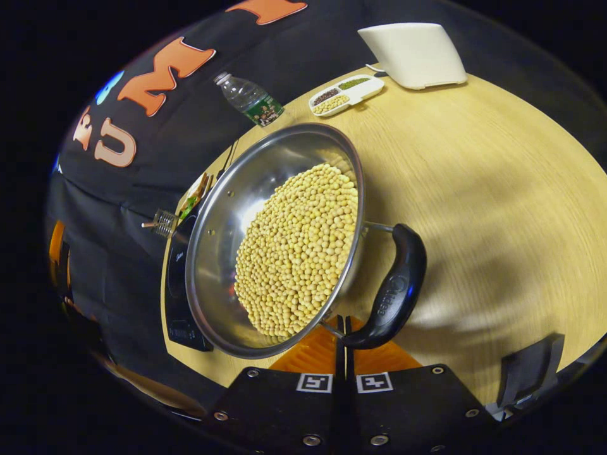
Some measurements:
Measured point to point, the steel pot near (220, 253) and the spot at pixel (455, 272) are twenty-eight centimetres apart.
The wooden table near (492, 189) is more remote from the camera than the spot at pixel (490, 352) by five centimetres.
The distance from the spot at pixel (212, 377) to the wooden table near (492, 189) is forty-seven centimetres.
Along the camera's viewing axis, the spot at pixel (212, 377) is twenty-three centimetres out.
By my estimate, the spot at pixel (455, 272) is twelve centimetres from the camera.
By my estimate, the steel pot near (220, 253) is twenty-eight centimetres from the camera.
